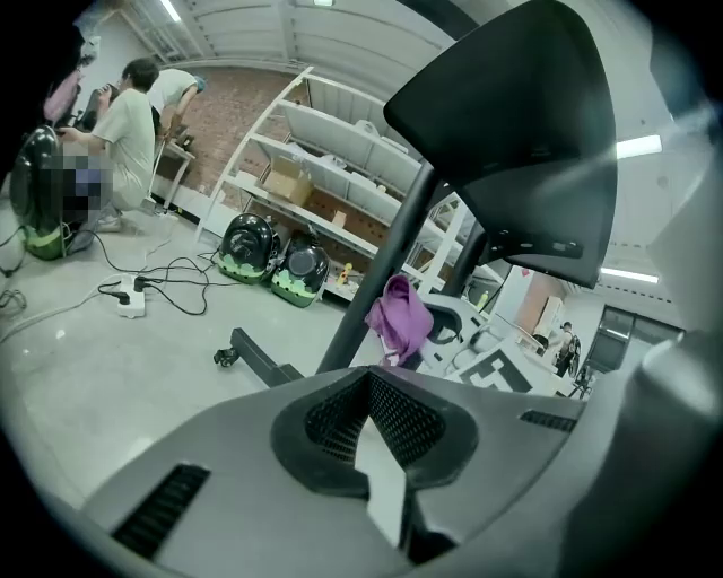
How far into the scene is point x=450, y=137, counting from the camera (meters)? It's about 0.17 meters away.
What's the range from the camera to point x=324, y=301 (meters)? Depth: 1.47 meters.
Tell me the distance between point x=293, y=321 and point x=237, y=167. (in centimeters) They're about 145 centimeters apart.
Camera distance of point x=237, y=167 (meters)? Somewhere near 1.12 meters.
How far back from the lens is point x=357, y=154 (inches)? Estimated at 60 inches.
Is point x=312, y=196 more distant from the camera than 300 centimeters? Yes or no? no
